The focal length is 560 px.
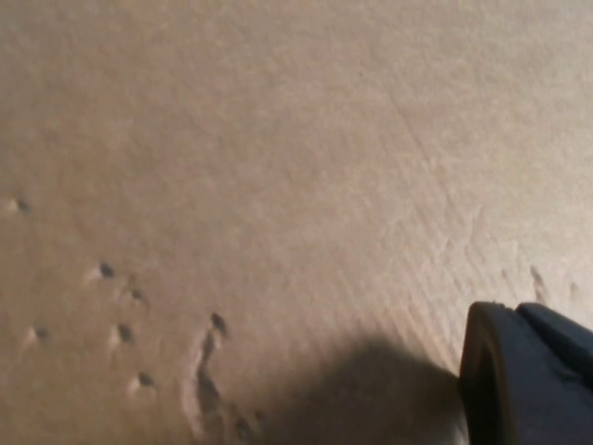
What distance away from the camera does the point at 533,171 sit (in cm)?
15.4

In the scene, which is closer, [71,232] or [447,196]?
[71,232]

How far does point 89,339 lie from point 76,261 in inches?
0.55

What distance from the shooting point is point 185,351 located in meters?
0.099

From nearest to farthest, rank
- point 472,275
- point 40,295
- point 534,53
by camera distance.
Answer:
point 40,295, point 472,275, point 534,53

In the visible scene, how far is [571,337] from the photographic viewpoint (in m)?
0.093

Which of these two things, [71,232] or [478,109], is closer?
[71,232]

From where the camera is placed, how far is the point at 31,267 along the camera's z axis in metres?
0.096

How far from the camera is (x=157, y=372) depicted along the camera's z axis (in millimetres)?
96

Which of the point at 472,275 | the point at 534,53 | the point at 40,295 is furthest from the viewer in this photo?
the point at 534,53

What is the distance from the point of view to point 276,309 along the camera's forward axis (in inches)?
4.28

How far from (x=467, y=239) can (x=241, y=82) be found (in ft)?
0.211

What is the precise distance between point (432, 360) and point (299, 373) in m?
0.030

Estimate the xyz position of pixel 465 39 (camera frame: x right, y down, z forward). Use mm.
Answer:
(51, -56, 166)

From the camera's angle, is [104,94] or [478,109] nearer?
[104,94]

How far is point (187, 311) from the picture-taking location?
0.335ft

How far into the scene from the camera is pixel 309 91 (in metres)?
0.134

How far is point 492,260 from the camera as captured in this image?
0.441 ft

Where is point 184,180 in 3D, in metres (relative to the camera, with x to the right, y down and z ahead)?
(-0.021, -0.010, 0.112)

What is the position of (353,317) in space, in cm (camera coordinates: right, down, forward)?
(1.3, 1.8, 11.4)

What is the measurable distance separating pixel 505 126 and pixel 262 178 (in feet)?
0.255

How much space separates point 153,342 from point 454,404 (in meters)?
0.062

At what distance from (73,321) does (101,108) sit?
43mm
